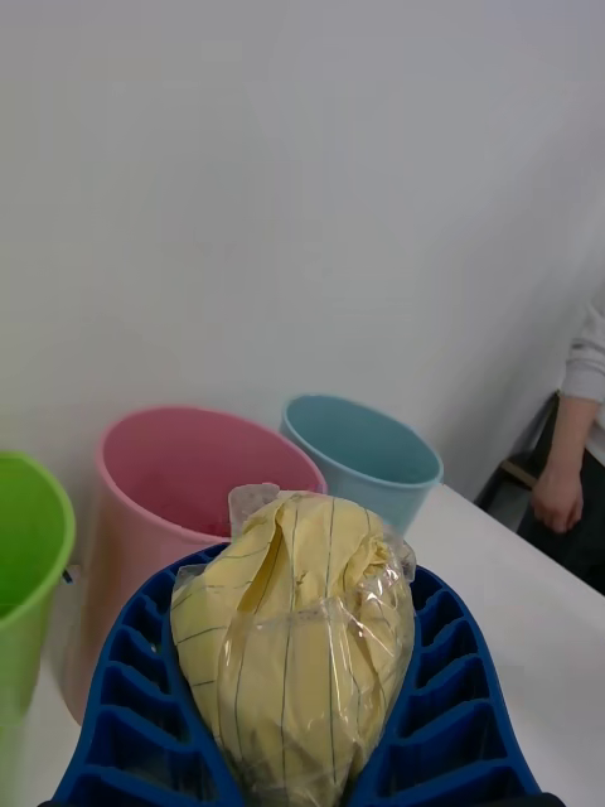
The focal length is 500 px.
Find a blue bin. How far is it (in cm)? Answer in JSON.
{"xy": [366, 460], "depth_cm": 54.7}
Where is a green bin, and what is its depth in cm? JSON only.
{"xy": [25, 568], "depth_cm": 30.0}
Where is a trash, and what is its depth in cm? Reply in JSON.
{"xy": [296, 650], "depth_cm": 8.2}
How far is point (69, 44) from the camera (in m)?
0.303
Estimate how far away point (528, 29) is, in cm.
58.0
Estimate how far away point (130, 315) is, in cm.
41.6
